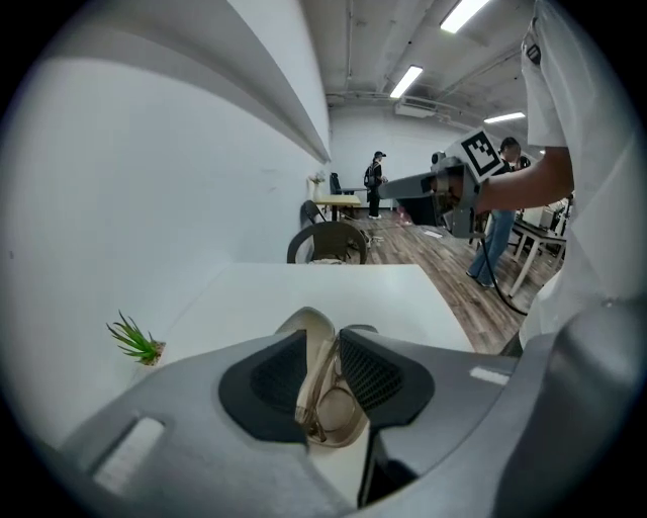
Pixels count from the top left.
Prompt: Is pixel x=384, y=316 in front of pixel x=344, y=162, as seen from the camera? Format: JSON
Response: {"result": true}

Prompt: From the camera's point of view, which is nearer: pixel x=407, y=241 or pixel x=229, y=124? Format: JSON
Response: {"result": "pixel x=229, y=124"}

Prompt: Tell me how far into the scene pixel x=390, y=204 sits, measured from the camera. Use m. Format: JSON
Response: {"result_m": 3.80}

